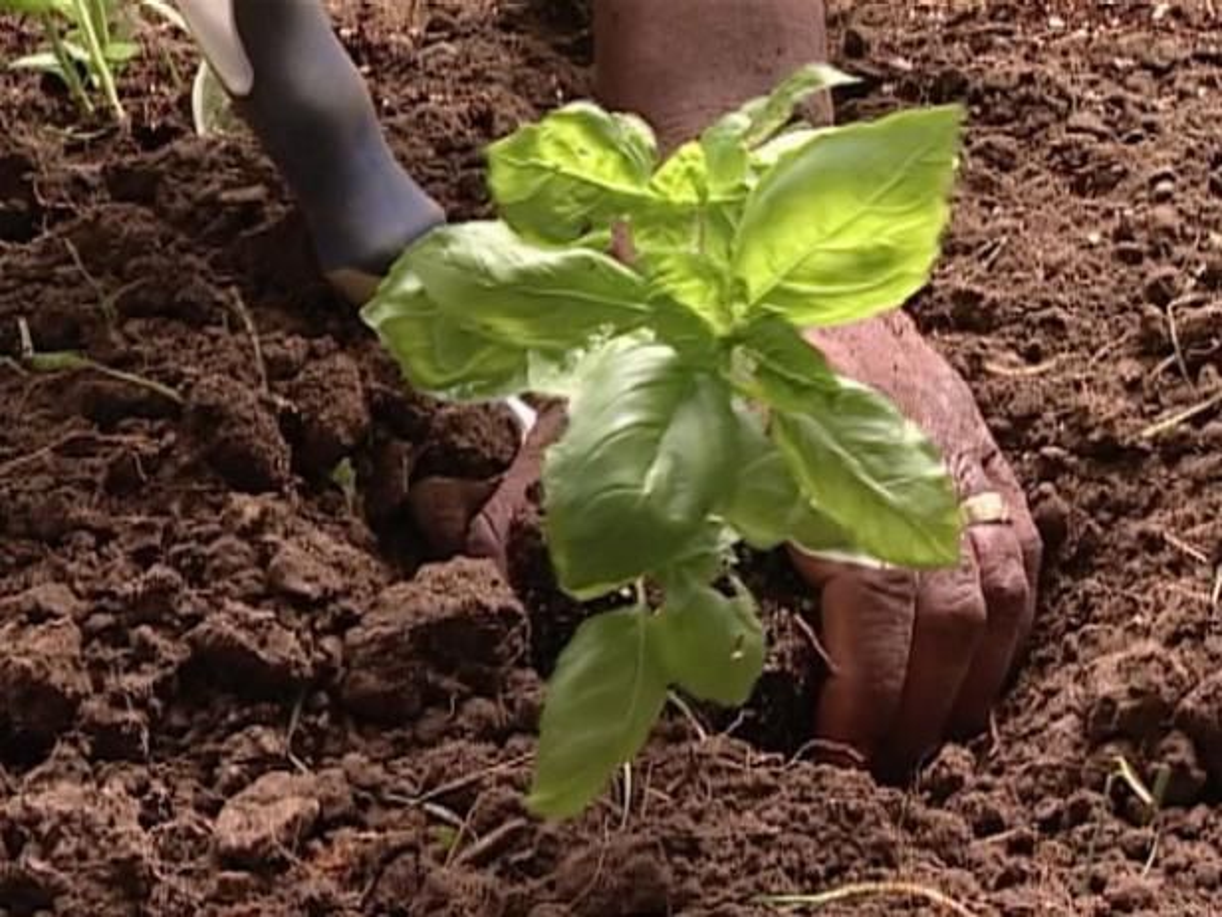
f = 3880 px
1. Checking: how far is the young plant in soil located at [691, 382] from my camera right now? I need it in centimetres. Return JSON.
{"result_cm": 105.8}
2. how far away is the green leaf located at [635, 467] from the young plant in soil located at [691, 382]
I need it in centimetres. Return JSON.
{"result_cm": 3.7}
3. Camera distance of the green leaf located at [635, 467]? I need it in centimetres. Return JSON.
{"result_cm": 103.4}
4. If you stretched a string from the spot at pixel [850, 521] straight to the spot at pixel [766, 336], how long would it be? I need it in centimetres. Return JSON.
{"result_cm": 5.6}
